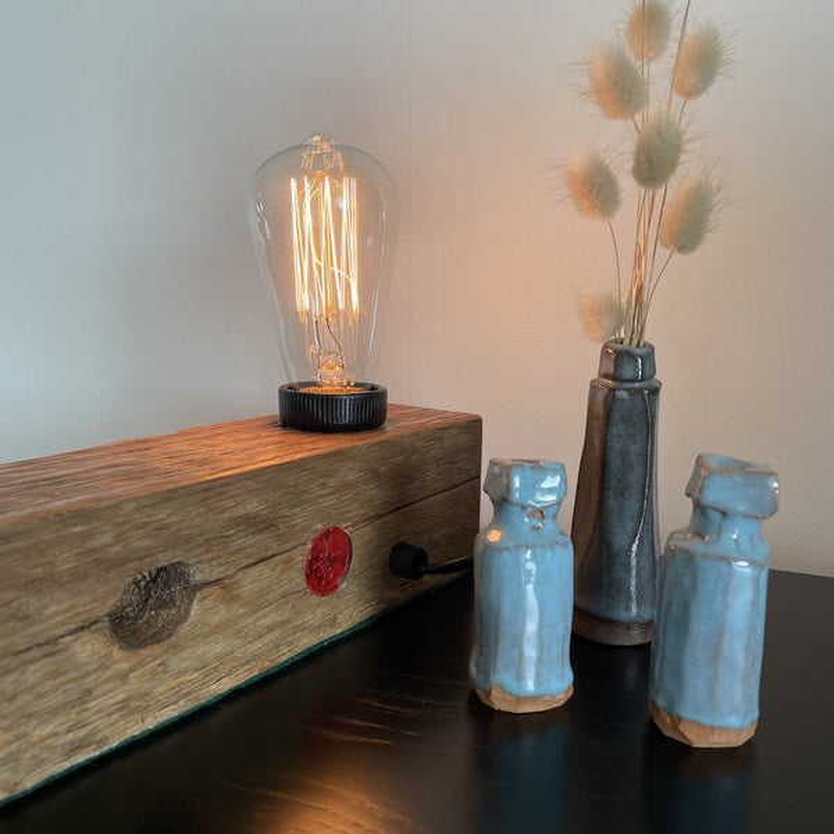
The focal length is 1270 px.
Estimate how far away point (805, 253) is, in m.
0.744
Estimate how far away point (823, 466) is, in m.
0.762
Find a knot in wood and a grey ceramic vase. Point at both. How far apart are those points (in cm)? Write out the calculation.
Knot in wood: pixel (153, 606), depth ≈ 54.9 cm
Grey ceramic vase: pixel (619, 502), depth ≈ 63.0 cm
Gap across the image ≈ 21.7 cm
Depth gap = 63.0 − 54.9 = 8.1 cm
Straight-line distance = √(gap across the image² + depth gap²) = √(21.7² + 8.1²) = 23.2 cm
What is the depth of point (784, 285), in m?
0.753
